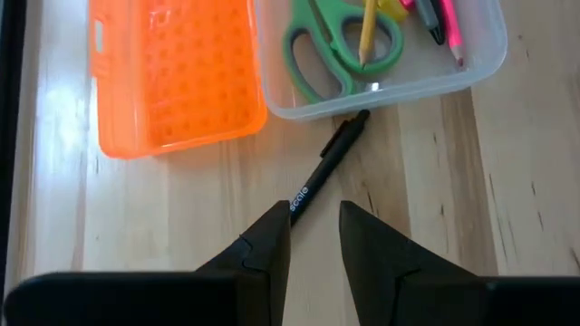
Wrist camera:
Q: A person facing toward the camera: which side of the black pen located at [347, 134] is the pink pen located at [454, 32] on for them, left or right?
A: Left.
Q: If you packed items into a bag while scanning the picture left to right, would the black pen located at [347, 134] go in after the pink pen located at [454, 32]?
A: No.
